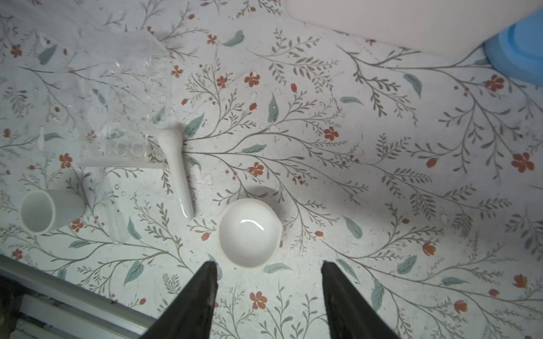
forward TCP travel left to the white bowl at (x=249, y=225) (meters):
0.095
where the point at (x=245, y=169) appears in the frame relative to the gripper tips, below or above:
above
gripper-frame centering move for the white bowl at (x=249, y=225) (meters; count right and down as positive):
[-0.019, 0.061]
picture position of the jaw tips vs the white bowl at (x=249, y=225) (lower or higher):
lower
